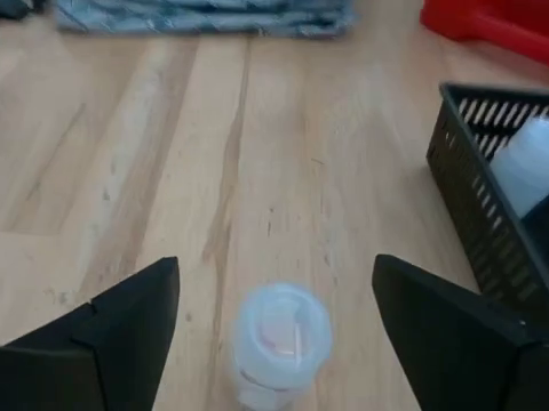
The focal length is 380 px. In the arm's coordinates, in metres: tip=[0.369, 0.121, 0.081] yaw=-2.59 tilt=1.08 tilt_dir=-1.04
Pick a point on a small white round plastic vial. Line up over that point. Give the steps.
Small white round plastic vial: at (281, 338)
Going straight down, the gripper lands at: (268, 308)
Offset right in the image ≈ 0.004 m
Offset up in the image ≈ -0.009 m
Image right, in the arm's axes = (cos(yaw), sin(yaw)) = (cos(-2.59), sin(-2.59)) = (-0.852, -0.524)
Image up, in the arm's axes = (-sin(yaw), cos(yaw)) = (0.524, -0.852)
Move = offset right × image right + offset up × image up = 0.004 × (-0.852, -0.524) + (-0.009) × (0.524, -0.852) = (-0.008, 0.006) m
New position = tip + move = (0.369, 0.121) + (-0.008, 0.006) = (0.361, 0.127) m
Length of the move = √((-0.008)² + 0.006²) = 0.010 m
Lined up already (within 0.02 m)? 0.010 < 0.02, so yes
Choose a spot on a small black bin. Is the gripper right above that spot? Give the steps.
Small black bin: at (518, 250)
Going straight down, the gripper lands at: (268, 308)
Offset right in the image ≈ 0.114 m
Offset up in the image ≈ 0.037 m
Image right, in the arm's axes = (cos(yaw), sin(yaw)) = (cos(-2.59), sin(-2.59)) = (-0.852, -0.524)
Image up, in the arm's axes = (-sin(yaw), cos(yaw)) = (0.524, -0.852)
Move = offset right × image right + offset up × image up = 0.114 × (-0.852, -0.524) + 0.037 × (0.524, -0.852) = (-0.078, -0.091) m
New position = tip + move = (0.369, 0.121) + (-0.078, -0.091) = (0.291, 0.030) m
Length of the move = √((-0.078)² + (-0.091)²) = 0.120 m
Lined up (within 0.02 m)? 0.120 ≥ 0.02, so no
